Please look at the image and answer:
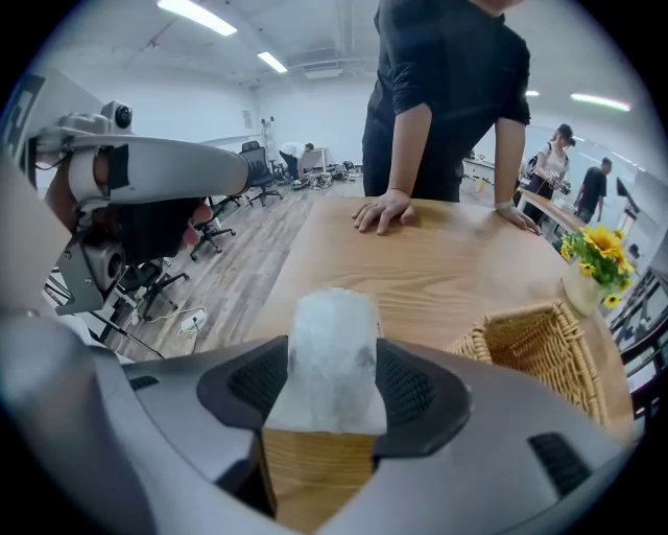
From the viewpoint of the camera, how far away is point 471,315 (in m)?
0.17

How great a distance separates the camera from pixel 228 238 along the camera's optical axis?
6.153 ft

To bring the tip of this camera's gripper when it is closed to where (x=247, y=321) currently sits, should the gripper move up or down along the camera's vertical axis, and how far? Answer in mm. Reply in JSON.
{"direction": "down", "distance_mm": 358}

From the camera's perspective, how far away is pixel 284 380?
0.288 feet

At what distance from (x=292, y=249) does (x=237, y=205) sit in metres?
3.29

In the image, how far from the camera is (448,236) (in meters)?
0.29

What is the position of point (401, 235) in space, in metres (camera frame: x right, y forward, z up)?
(0.143, 0.306, 0.057)

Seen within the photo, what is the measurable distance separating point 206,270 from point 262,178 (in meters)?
1.98

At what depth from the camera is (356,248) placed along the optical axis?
0.940 feet

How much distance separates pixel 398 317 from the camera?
181 mm

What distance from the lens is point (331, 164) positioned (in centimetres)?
397.2

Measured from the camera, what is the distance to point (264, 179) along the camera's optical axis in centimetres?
251.9

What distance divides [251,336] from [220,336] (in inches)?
42.49

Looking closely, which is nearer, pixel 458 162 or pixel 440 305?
pixel 440 305

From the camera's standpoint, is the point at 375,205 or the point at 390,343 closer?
the point at 390,343

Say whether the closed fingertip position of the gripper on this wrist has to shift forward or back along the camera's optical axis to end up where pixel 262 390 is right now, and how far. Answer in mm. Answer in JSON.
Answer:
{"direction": "back", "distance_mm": 43}

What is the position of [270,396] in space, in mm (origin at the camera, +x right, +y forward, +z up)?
(-34, 69, -74)

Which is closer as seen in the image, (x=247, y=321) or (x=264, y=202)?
(x=247, y=321)

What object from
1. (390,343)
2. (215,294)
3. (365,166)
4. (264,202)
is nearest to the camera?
(390,343)

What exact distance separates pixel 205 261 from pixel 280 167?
3.05 meters

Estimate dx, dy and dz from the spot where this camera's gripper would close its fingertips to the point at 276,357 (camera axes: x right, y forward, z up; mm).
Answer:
(-25, -27, -2)

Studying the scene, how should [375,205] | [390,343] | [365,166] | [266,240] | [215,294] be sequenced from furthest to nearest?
[266,240] → [215,294] → [365,166] → [375,205] → [390,343]

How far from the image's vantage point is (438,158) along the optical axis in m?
0.38

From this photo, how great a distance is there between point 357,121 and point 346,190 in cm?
232.0

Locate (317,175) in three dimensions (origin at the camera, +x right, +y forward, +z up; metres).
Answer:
(-0.323, 3.373, 2.051)

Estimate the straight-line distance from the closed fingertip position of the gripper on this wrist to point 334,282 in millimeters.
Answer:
127

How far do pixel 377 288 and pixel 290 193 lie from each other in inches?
126.84
